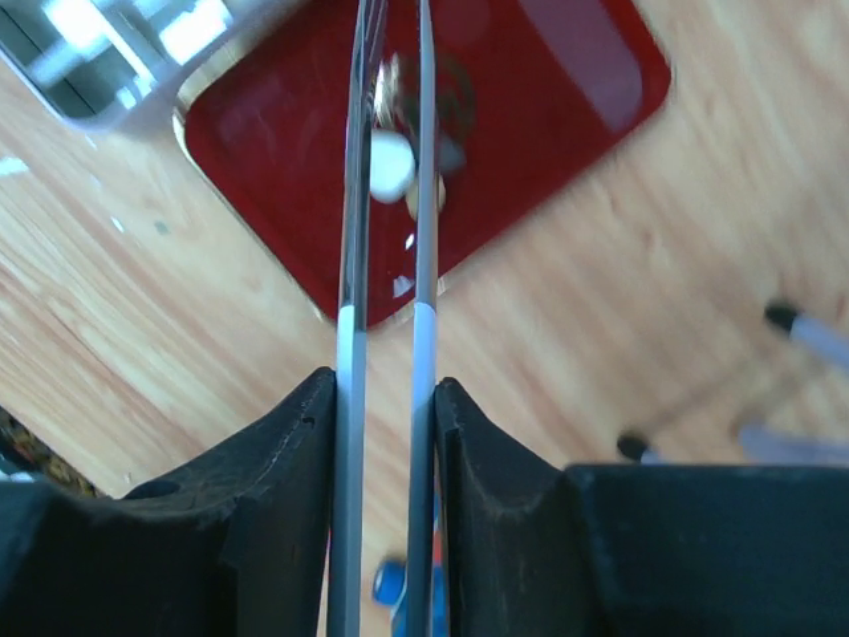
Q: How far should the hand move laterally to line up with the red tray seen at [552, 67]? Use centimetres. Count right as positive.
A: 8.6
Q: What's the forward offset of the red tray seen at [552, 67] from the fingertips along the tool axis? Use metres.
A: 0.231
